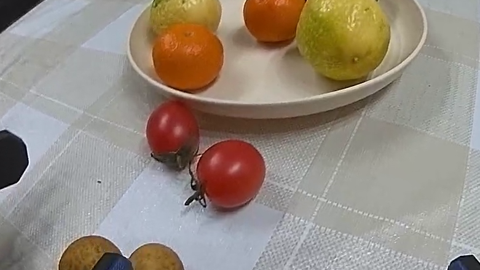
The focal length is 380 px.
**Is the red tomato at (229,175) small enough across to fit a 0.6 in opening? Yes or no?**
No

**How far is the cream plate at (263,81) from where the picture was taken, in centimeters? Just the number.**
22.6

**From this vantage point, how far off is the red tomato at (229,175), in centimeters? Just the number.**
15.5

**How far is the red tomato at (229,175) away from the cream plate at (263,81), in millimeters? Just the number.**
89

